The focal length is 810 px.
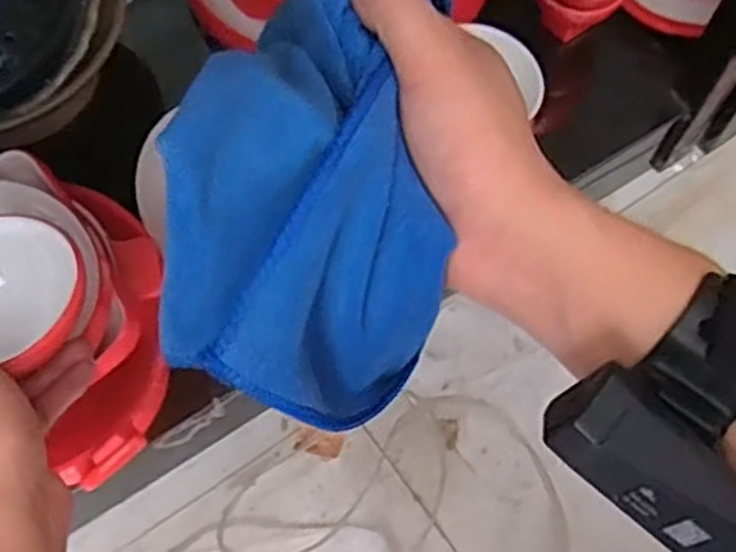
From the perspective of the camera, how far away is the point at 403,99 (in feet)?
1.02

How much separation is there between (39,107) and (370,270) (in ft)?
1.65

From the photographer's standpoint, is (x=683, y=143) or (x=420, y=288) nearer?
(x=420, y=288)

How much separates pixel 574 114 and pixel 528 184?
67.6 cm

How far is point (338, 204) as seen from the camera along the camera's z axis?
283mm

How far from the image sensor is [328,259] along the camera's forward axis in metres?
0.29

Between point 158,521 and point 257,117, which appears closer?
point 257,117

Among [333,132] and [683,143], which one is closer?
[333,132]

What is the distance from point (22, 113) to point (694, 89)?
24.23 inches

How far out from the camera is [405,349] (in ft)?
1.06

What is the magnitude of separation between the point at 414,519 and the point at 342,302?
0.46m

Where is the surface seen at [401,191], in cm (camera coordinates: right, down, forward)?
(1.2, -3.1, 30.1)

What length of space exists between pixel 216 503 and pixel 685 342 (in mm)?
523

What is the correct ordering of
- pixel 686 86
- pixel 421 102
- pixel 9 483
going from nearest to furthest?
1. pixel 421 102
2. pixel 9 483
3. pixel 686 86

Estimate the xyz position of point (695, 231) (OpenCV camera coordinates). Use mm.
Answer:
(343, -46, 884)

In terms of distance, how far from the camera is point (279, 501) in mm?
708

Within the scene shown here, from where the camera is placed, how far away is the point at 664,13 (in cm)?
81.0

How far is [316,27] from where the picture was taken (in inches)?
12.73

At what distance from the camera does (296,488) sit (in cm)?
71.3

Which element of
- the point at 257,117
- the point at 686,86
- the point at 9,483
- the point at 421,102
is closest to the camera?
the point at 257,117

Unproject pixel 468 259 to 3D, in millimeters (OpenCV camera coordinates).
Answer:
(37, -6, 310)

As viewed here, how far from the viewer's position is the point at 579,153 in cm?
94.5

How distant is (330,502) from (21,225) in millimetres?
381
